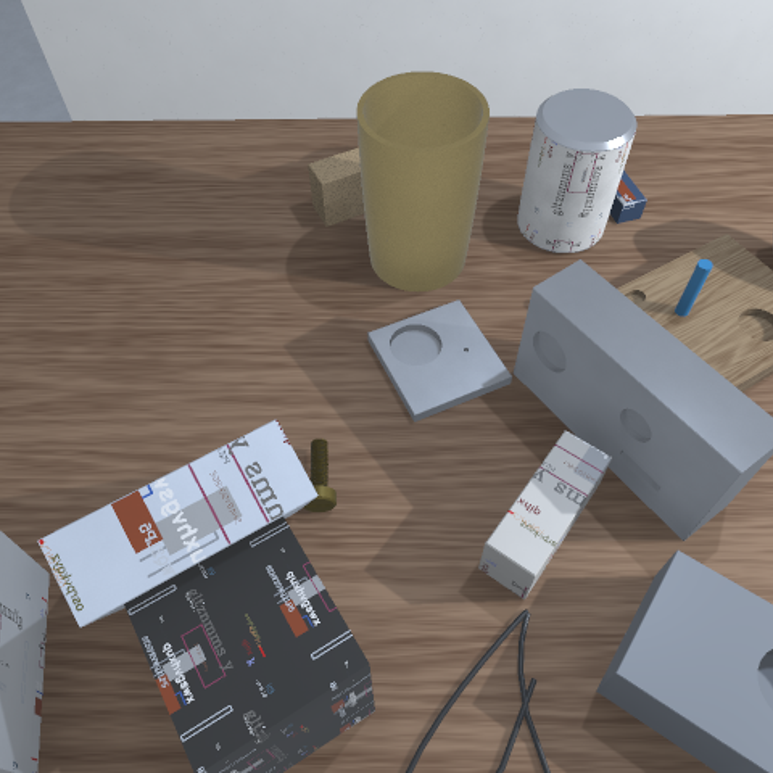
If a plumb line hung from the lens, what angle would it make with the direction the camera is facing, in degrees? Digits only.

34

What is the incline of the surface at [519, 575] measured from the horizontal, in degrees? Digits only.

89

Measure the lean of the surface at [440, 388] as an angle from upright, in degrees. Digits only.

90

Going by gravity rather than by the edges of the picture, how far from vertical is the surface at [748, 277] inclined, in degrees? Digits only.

90

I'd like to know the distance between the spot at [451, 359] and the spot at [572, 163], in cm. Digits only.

16.9

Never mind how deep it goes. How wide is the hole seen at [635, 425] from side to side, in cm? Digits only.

2.4

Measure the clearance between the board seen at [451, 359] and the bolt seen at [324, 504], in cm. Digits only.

6.4

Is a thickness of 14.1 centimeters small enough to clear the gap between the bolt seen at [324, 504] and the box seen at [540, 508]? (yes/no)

No.

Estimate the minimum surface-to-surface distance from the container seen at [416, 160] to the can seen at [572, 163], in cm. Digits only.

4.7

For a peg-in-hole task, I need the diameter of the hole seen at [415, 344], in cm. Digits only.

4.0

